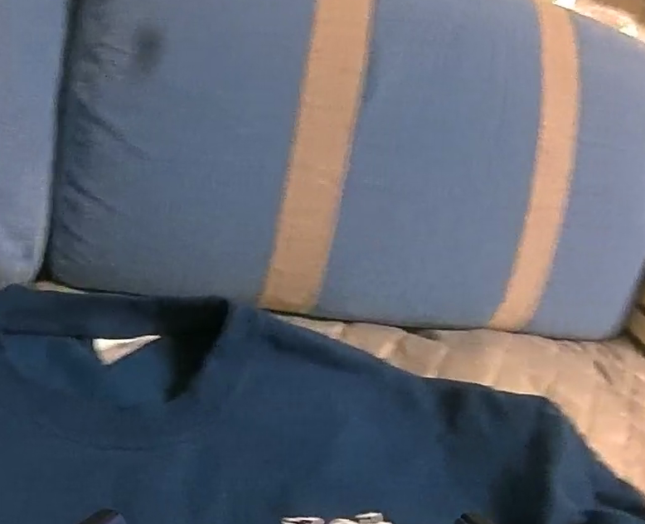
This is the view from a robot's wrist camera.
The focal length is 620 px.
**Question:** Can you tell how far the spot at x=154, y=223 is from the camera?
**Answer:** About 16.2 inches from the camera.

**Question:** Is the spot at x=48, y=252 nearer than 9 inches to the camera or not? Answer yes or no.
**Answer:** No

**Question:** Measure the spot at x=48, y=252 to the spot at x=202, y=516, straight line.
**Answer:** Best guess: 9.4 inches.

